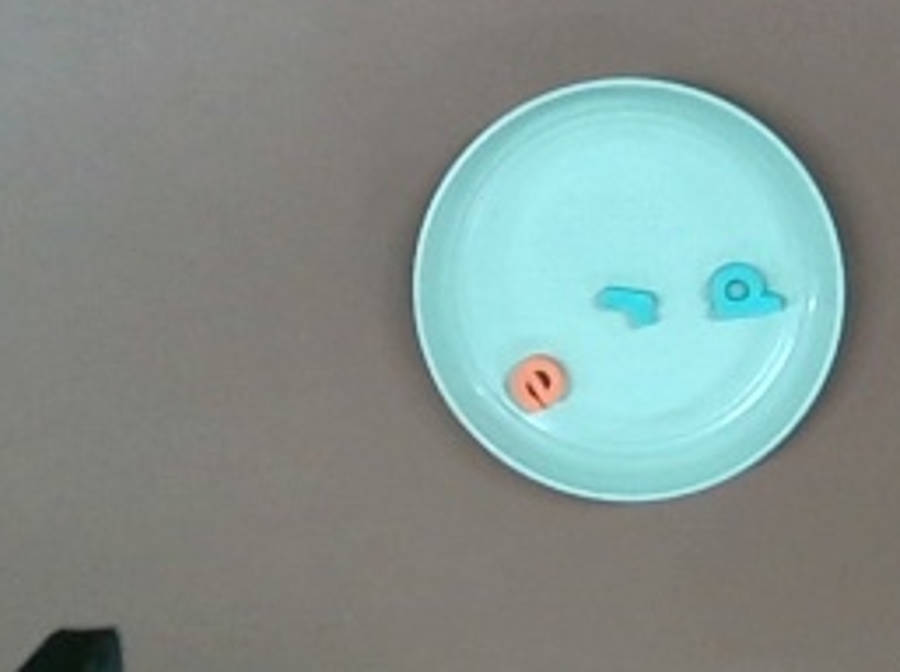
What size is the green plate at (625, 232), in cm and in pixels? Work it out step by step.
Physical size ~ 19.8 cm
Opposite edges: (414, 288), (842, 288)
Apparent size = 842 - 414 = 428 px
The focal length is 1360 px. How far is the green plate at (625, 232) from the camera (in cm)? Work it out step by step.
Depth = focal length * physical size / apparent size = 1360 * 19.8 / 428 = 62.9 cm
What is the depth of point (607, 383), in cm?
65.2
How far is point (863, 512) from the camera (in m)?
0.659
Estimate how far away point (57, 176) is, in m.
0.653
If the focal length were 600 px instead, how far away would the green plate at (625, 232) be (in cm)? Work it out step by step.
Depth = focal length * physical size / apparent size = 600 * 19.8 / 428 = 27.8 cm
